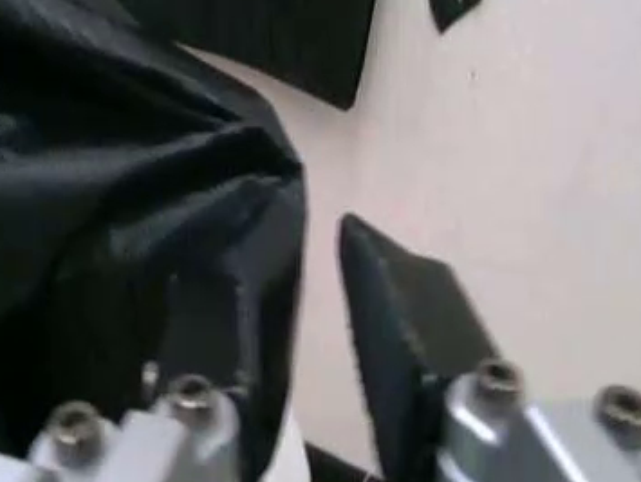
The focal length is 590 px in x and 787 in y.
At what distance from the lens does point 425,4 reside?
478 mm

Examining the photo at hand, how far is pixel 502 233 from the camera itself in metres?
0.540

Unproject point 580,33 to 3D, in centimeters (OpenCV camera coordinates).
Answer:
(18.5, -11.3, 46.0)

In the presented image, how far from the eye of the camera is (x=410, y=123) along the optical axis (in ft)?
1.707

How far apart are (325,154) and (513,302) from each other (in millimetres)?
198

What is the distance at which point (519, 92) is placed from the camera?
1.598ft

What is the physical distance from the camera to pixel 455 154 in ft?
1.708

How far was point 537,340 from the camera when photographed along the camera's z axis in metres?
0.573

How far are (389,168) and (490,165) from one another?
0.276 feet

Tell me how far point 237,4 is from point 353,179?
0.163 meters

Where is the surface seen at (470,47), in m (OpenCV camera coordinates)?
(0.114, -0.113, 0.482)

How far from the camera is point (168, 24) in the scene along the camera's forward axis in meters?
0.506

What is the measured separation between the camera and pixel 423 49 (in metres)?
0.492

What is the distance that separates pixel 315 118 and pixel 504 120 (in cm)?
15.9

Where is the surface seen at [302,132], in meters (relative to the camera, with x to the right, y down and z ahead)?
(-0.019, -0.076, 0.551)

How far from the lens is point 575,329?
0.558 meters
